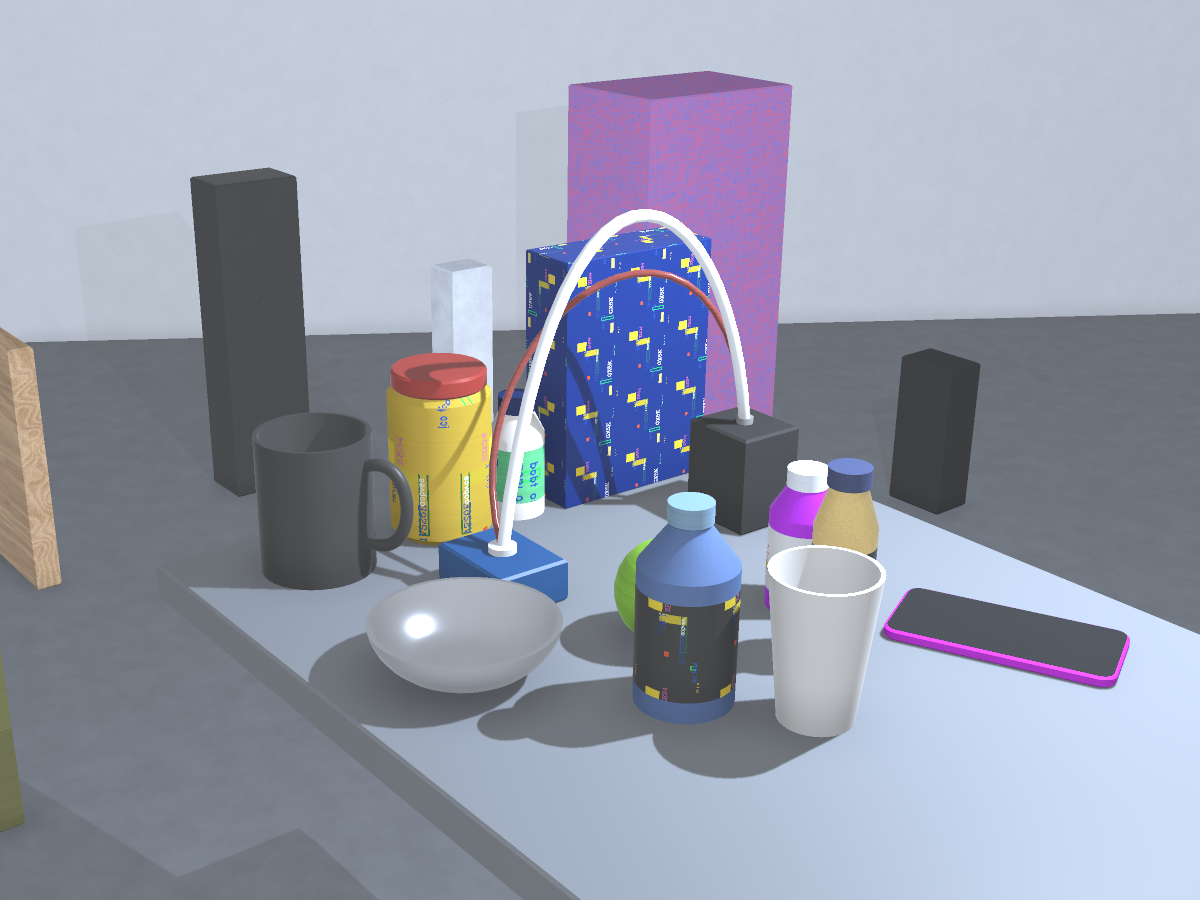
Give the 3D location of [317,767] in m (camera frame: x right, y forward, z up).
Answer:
(-0.452, 2.457, -0.508)

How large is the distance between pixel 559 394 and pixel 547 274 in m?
0.098

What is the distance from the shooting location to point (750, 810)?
88.5 centimetres

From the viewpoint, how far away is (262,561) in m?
1.155

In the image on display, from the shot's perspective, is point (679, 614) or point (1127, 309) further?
point (1127, 309)

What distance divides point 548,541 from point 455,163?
342.3cm

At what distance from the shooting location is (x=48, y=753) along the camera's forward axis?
248.1 cm

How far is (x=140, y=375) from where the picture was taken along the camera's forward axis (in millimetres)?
4251

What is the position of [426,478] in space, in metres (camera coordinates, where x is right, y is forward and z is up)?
(-0.134, 1.187, -0.022)

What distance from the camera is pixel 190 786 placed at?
240.1 centimetres

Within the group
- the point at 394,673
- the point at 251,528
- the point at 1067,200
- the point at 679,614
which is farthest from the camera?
the point at 1067,200

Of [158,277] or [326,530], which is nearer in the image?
[326,530]

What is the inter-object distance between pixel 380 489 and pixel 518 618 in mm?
2502

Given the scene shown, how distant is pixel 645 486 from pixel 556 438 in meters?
0.106

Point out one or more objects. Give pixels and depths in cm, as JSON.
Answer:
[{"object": "bowl", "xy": [464, 632], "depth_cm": 106.5}, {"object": "cup", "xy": [821, 634], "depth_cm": 92.5}]

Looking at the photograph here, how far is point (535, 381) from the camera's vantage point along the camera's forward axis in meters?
1.114

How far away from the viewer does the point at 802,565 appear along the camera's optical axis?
97.8 cm

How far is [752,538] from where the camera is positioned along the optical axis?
48.68 inches
